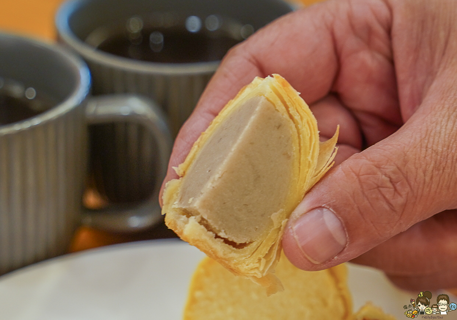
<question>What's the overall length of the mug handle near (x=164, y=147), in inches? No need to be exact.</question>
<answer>2 inches</answer>
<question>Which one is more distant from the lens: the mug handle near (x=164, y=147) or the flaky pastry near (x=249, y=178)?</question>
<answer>the mug handle</answer>
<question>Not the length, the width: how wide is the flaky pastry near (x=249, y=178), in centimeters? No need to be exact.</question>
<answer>3 centimeters</answer>
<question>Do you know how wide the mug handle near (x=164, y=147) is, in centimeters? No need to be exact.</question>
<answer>3 centimeters</answer>
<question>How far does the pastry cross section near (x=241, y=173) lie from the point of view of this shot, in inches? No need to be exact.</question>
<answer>8 inches</answer>
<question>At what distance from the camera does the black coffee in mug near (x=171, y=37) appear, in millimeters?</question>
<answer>318 millimeters</answer>
